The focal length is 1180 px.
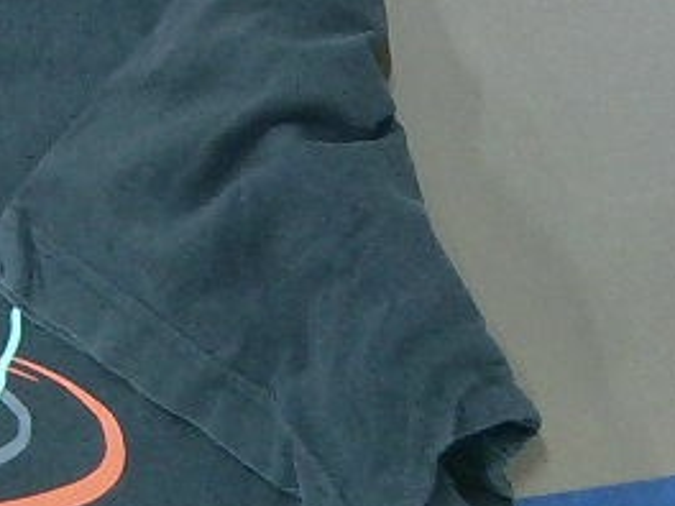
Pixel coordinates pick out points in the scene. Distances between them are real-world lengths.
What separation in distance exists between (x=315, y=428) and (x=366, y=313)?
0.125 ft

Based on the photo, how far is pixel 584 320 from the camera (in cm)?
33.1

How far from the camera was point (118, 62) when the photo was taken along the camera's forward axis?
414 millimetres

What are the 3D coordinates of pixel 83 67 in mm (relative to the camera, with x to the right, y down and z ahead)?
(-90, -66, 420)

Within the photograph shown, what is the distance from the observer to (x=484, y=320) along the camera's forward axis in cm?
34.3

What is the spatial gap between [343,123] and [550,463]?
11.5 cm

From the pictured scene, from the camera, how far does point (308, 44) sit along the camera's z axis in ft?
1.18

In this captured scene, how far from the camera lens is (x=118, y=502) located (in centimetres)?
38.5

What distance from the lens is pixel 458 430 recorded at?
1.022 ft

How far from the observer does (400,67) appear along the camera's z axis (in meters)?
0.37

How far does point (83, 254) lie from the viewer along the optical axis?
396 mm

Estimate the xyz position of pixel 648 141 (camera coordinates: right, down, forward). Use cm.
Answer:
(8.7, -3.1, 33.3)

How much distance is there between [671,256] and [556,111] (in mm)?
55

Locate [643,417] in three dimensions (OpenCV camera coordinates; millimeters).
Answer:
(83, 45, 320)

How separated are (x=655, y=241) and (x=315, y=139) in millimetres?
102

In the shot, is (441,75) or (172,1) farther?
(172,1)

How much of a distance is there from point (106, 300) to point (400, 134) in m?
0.11

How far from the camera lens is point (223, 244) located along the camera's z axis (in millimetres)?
362

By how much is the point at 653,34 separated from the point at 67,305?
207 millimetres

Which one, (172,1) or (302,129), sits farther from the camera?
(172,1)
